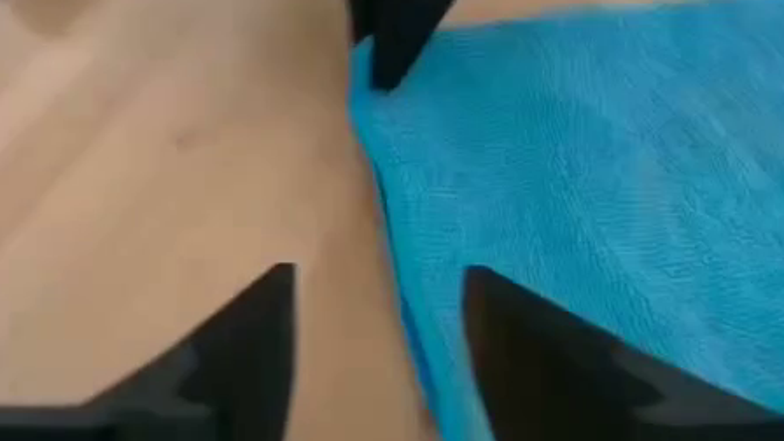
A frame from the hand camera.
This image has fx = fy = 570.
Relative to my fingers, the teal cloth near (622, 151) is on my right.
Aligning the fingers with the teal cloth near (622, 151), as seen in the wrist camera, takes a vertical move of 0.6 centimetres up.
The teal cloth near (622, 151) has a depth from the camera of 19.5 centimetres.
